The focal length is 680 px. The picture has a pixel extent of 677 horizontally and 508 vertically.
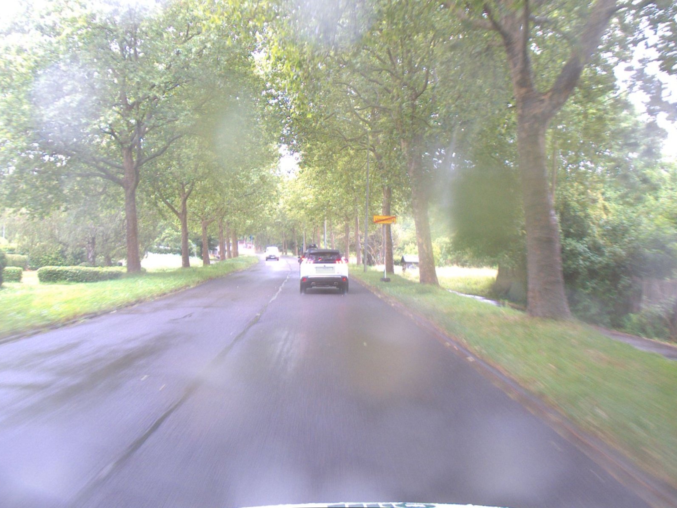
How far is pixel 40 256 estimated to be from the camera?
59.7 metres

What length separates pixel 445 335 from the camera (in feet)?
41.2

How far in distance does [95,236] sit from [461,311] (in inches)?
1835

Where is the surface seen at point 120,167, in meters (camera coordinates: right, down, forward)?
(-11.17, -4.24, 35.13)

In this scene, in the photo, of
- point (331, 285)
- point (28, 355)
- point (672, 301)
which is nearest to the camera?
point (28, 355)

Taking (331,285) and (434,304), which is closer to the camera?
(434,304)

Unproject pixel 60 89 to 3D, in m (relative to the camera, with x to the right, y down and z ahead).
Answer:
(-12.85, -7.23, 31.64)

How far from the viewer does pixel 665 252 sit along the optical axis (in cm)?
2240

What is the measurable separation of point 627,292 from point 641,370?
16956 millimetres

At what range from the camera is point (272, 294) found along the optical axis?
940 inches

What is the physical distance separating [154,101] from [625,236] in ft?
74.3

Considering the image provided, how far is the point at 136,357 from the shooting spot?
9691mm

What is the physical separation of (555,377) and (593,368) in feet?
2.28

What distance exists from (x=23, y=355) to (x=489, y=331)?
747 centimetres

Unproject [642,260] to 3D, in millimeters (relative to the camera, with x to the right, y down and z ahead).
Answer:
(10855, 233, 24308)

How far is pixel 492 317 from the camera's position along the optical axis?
13.9m

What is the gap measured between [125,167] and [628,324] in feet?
81.7

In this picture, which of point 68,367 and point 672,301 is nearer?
point 68,367

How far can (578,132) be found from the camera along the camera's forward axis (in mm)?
18728

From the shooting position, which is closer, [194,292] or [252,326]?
[252,326]

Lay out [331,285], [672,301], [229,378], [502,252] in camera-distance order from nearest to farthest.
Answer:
[229,378], [672,301], [331,285], [502,252]

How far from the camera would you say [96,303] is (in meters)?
17.4

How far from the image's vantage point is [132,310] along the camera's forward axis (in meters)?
17.8
